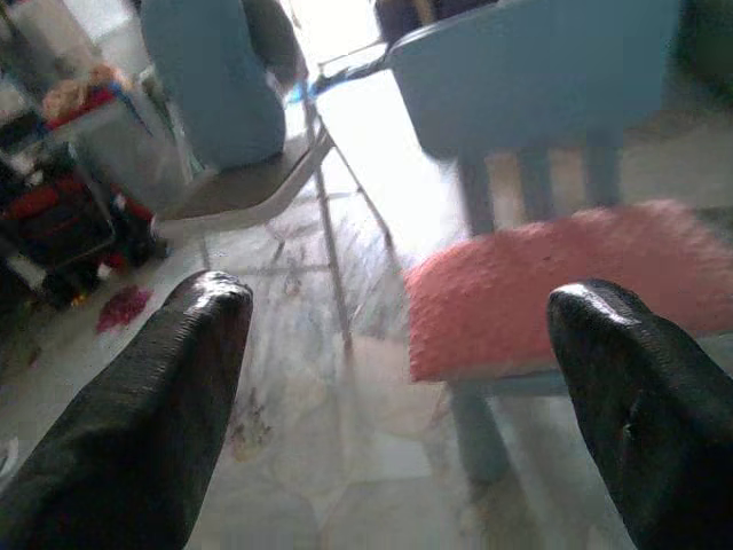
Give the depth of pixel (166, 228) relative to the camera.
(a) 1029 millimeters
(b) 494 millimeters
a
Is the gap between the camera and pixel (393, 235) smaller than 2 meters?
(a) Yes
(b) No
a
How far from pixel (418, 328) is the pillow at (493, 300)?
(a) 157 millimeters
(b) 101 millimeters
b
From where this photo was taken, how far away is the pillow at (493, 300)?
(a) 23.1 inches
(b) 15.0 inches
a
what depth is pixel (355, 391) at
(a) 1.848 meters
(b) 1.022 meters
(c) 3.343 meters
b
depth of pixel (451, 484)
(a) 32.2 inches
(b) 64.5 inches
a
